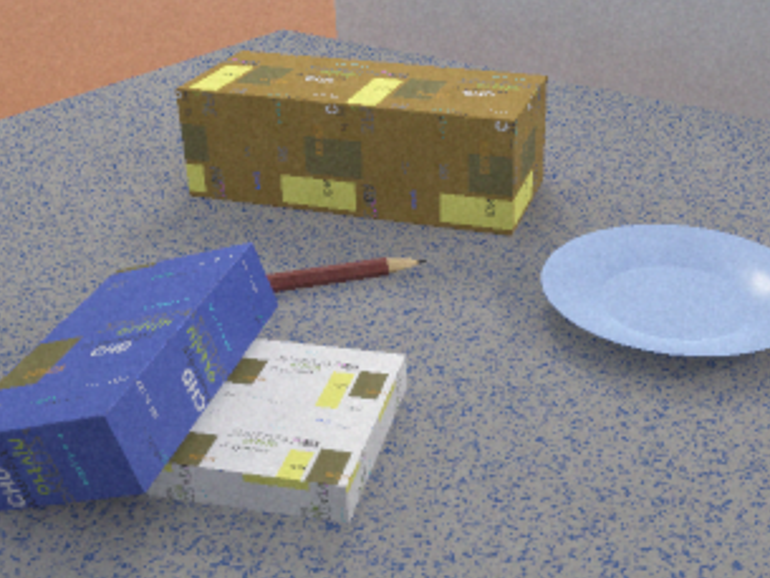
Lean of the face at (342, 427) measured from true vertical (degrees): 90
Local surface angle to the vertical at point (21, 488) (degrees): 0
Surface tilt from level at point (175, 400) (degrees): 73
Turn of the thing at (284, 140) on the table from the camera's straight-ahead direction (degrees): 69
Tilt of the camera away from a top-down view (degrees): 61
